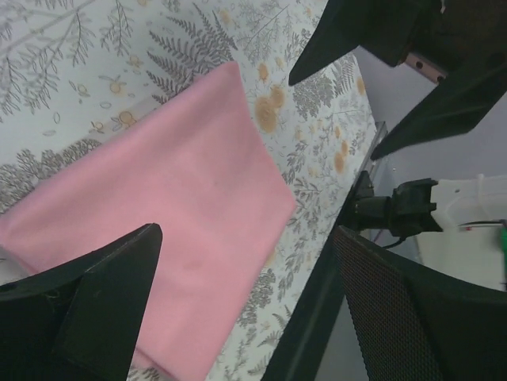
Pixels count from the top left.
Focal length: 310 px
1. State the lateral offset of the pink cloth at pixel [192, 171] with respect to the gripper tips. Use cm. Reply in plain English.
4.9 cm to the left, roughly.
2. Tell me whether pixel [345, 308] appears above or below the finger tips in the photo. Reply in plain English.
In the photo, pixel [345, 308] is below the finger tips.
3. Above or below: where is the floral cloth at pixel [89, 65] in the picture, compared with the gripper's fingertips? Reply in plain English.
In the picture, the floral cloth at pixel [89, 65] is above the gripper's fingertips.
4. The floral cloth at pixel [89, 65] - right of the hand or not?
no
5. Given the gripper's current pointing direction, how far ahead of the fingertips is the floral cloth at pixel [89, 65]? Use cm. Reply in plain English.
14.1 cm or so.
